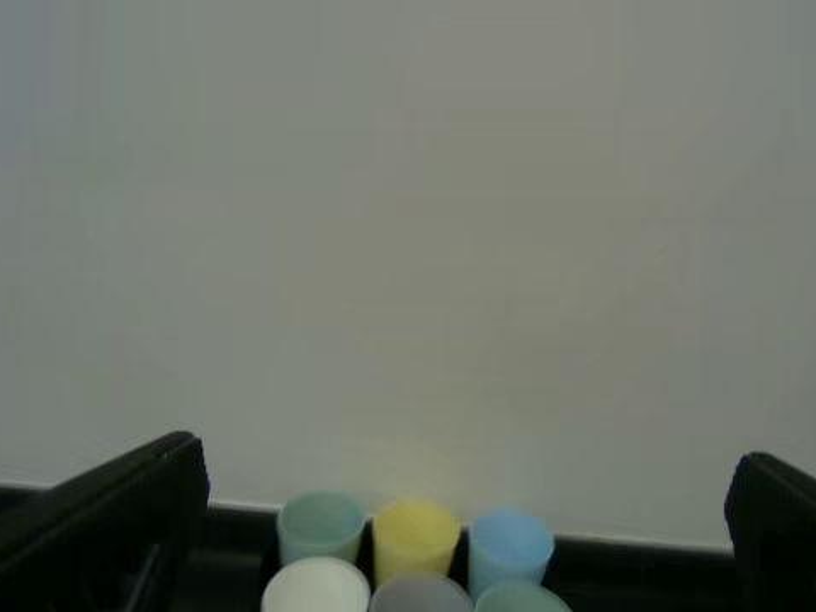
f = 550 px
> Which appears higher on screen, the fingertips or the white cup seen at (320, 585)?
In the picture, the fingertips appear higher than the white cup seen at (320, 585).
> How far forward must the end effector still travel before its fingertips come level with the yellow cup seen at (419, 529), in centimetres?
Estimated 28.6 centimetres.
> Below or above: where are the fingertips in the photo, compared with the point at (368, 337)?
In the photo, the fingertips are below the point at (368, 337).
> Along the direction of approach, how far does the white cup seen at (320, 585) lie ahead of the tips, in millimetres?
I'd say 202 millimetres.
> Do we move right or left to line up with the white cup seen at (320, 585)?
Left!
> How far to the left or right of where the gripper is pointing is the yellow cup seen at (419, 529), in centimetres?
3.7 centimetres to the left, roughly.
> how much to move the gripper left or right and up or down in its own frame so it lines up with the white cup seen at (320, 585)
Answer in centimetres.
It's 10.4 centimetres to the left and 30.3 centimetres down in the gripper's frame.
